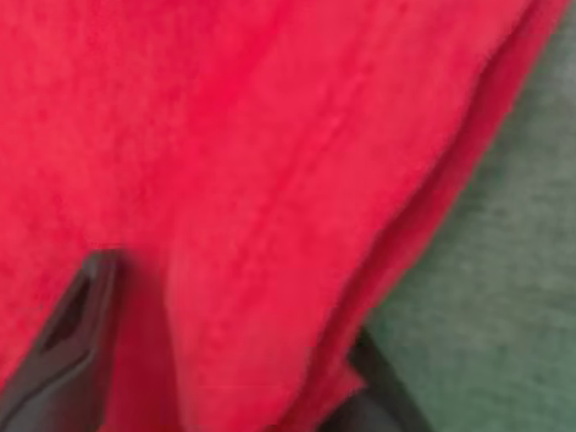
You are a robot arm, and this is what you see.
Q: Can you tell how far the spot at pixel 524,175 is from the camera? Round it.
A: 3 inches
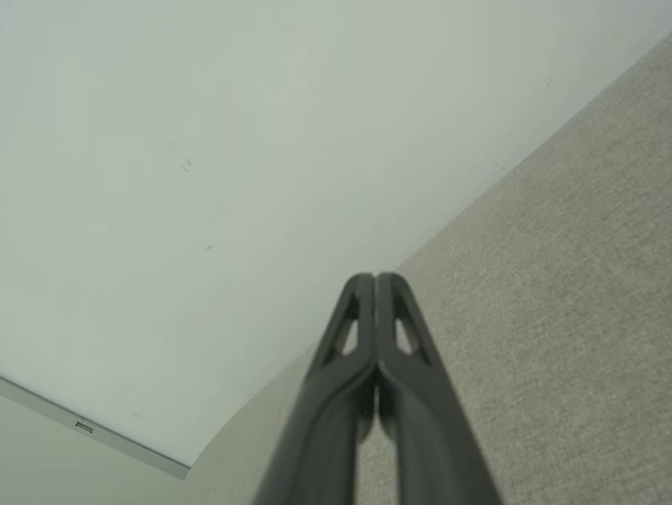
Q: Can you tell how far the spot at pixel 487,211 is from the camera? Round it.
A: 17 inches
